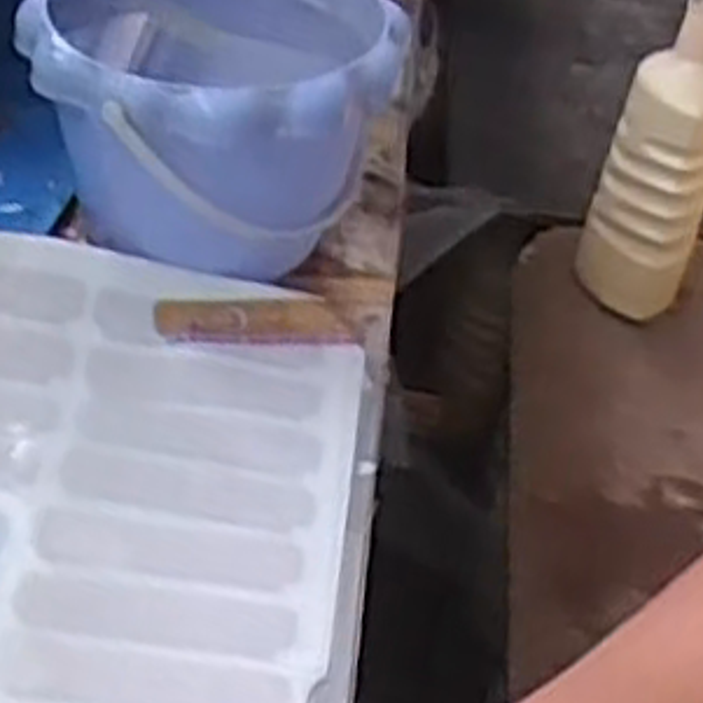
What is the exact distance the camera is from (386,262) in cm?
66.6

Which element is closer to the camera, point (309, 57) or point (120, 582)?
point (120, 582)

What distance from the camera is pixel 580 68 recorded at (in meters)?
1.54

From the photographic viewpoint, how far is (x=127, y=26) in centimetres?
63.8

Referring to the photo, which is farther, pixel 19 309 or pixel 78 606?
pixel 19 309

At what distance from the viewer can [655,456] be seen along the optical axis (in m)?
1.01

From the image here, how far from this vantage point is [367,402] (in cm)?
58.7

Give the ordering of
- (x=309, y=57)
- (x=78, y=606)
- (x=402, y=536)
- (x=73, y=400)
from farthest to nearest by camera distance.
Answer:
1. (x=402, y=536)
2. (x=309, y=57)
3. (x=73, y=400)
4. (x=78, y=606)

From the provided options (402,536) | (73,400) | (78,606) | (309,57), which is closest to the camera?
(78,606)

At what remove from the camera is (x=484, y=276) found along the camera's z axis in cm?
136.9

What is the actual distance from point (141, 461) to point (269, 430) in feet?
0.17

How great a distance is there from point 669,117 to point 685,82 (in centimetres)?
2.7

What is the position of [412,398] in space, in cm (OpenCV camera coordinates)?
(5.0, 3.9, 122.1)

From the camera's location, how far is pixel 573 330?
111.0 centimetres

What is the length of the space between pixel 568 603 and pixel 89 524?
0.46 meters

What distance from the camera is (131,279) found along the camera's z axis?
0.60m

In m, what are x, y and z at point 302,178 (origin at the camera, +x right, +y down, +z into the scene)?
(-0.019, -0.068, 0.569)

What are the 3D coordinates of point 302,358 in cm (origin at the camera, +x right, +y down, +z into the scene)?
(-2.0, 0.3, 59.4)

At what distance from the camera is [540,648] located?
88.0 cm

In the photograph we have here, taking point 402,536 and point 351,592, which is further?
point 402,536

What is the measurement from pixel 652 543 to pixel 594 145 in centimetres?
55.8

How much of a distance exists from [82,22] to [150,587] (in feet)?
0.88

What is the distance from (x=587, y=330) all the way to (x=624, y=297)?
0.04 metres
